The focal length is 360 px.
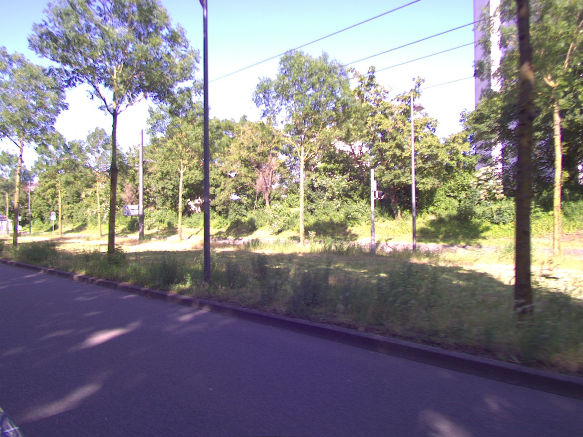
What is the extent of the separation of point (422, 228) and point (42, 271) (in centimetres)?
2116

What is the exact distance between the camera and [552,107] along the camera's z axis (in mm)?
4276

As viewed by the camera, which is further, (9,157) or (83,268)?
(9,157)

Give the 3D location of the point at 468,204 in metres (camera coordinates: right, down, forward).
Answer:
(11.05, -0.88, 23.45)

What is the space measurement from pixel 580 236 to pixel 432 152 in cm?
833

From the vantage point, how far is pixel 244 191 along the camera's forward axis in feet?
132

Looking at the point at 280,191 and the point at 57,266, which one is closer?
the point at 57,266

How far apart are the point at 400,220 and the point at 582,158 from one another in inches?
461

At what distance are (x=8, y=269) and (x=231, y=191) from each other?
24.1 meters

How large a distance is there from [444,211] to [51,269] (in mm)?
22849

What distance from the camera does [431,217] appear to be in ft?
84.3

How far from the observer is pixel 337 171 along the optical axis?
106ft

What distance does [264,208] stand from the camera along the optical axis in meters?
36.0

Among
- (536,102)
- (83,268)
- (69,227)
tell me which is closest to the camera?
(536,102)

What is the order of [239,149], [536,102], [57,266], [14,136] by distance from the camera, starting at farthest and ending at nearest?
1. [239,149]
2. [14,136]
3. [57,266]
4. [536,102]

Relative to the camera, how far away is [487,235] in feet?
71.4

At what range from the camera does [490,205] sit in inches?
913

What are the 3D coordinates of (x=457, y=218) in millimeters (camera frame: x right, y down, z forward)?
(10536, -12, 23782)

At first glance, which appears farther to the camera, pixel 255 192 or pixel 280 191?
pixel 255 192

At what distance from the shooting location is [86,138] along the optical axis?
93.9 feet

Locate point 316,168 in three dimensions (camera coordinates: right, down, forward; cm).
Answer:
(223, -442, 3348)

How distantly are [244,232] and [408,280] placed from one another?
2703 centimetres

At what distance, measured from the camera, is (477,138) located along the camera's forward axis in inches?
1266
